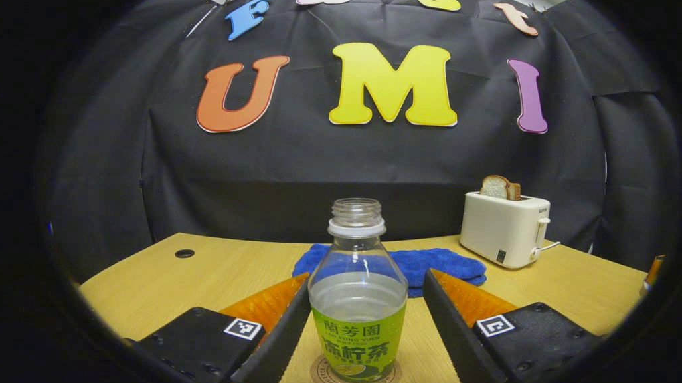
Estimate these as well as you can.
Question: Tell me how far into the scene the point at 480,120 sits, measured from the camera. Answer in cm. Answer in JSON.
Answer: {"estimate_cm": 46.5}

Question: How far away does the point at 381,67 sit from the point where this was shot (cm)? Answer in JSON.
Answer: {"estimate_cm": 46.3}

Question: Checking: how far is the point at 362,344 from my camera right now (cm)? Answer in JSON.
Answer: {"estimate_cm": 9.7}

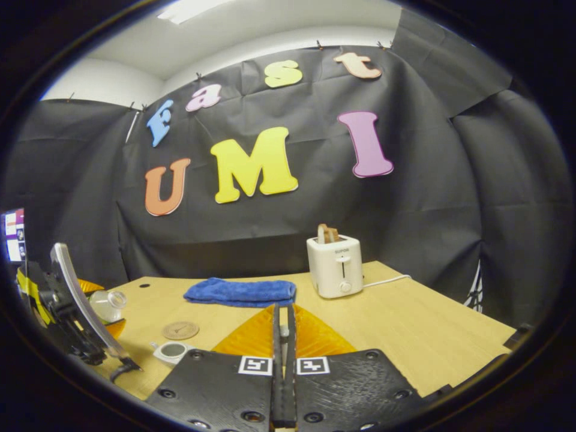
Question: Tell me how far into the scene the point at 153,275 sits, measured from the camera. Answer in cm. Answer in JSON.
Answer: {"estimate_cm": 82.0}

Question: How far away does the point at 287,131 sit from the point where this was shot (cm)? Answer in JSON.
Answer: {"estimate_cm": 74.0}

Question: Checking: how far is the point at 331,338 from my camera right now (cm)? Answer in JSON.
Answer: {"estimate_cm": 8.6}

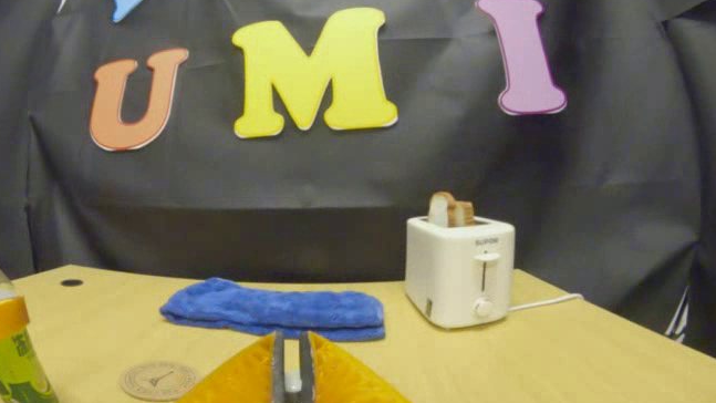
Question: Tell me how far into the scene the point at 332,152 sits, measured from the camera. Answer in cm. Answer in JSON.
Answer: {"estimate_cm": 71.2}

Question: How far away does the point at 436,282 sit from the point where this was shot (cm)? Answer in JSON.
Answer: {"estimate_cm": 47.9}

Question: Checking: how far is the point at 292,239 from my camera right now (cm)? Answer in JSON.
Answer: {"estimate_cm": 72.0}

